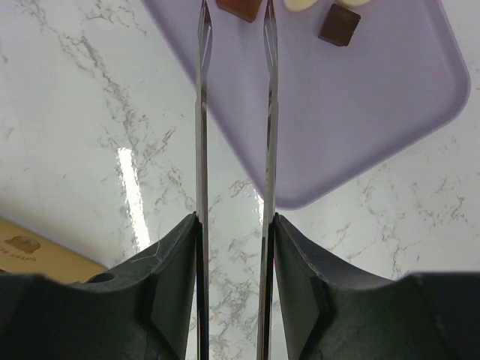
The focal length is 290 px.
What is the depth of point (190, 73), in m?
0.265
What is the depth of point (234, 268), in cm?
31.0
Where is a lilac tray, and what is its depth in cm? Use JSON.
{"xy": [355, 103], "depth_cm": 27.5}
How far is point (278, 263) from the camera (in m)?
0.125
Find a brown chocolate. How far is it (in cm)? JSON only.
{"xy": [340, 22], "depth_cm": 24.6}
